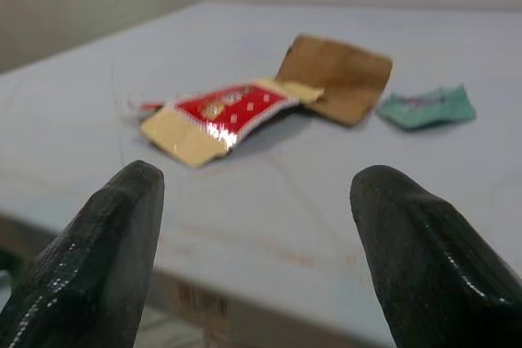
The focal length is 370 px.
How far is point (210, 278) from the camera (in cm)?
19.8
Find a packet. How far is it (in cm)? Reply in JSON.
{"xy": [199, 128], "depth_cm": 31.2}
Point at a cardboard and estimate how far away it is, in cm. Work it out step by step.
Pixel: (352, 75)
Opposite edges: (284, 58), (379, 96)
Size in pixels = √((379 - 284)² + (96 - 58)²) = 102 px
Actual size ≈ 10.9 cm
Distance = focal length × actual size / size in pixels = 370 × 10.9 / 102 = 39.5 cm
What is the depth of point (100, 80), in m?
0.467
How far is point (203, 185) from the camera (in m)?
0.269
